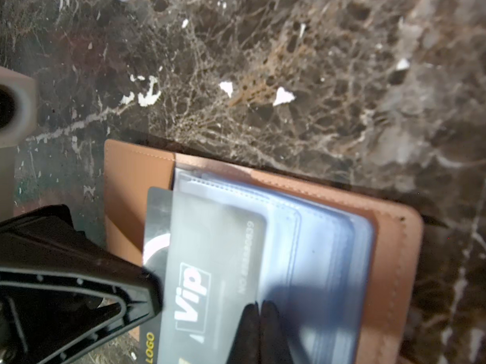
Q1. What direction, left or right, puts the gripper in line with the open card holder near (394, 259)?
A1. Right.

